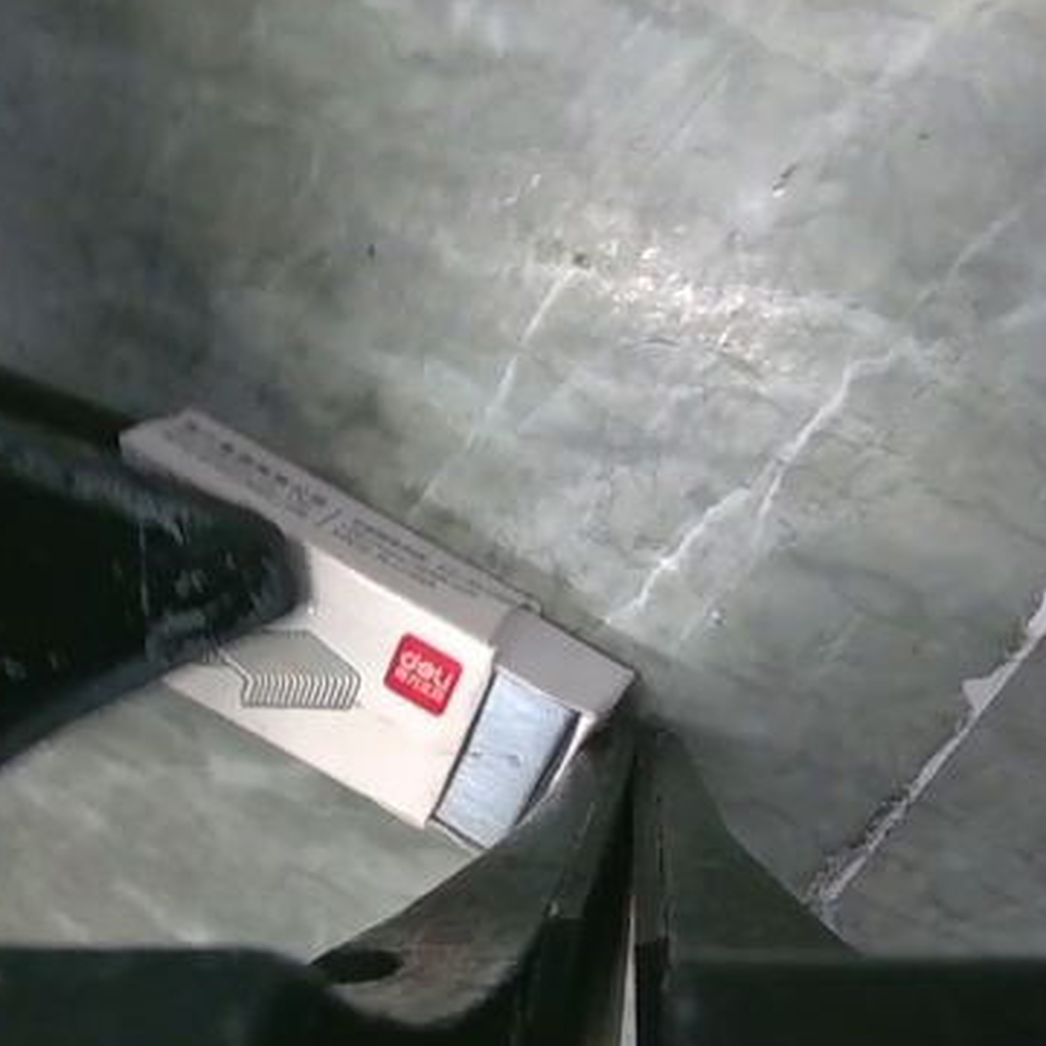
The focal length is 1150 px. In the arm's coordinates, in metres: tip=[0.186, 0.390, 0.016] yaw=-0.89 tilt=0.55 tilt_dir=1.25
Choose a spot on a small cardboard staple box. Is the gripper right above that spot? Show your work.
Small cardboard staple box: pixel (414, 675)
Going straight down, the gripper lands at: (642, 743)
Gap right in the picture ≈ -0.023 m
Gap up in the picture ≈ 0.014 m
Picture right, in the arm's axes = (cos(yaw), sin(yaw)) = (cos(-0.89), sin(-0.89)) = (0.629, -0.777)
Picture up, in the arm's axes = (-sin(yaw), cos(yaw)) = (0.777, 0.629)
Move = gap right × picture right + gap up × picture up = -0.023 × (0.629, -0.777) + 0.014 × (0.777, 0.629) = (-0.004, 0.027) m
Target = tip + move = (0.186, 0.390) + (-0.004, 0.027) = (0.182, 0.417) m
Distance to move = √((-0.004)² + 0.027²) = 0.027 m
Lined up (within 0.02 m)? 0.027 ≥ 0.02, so no
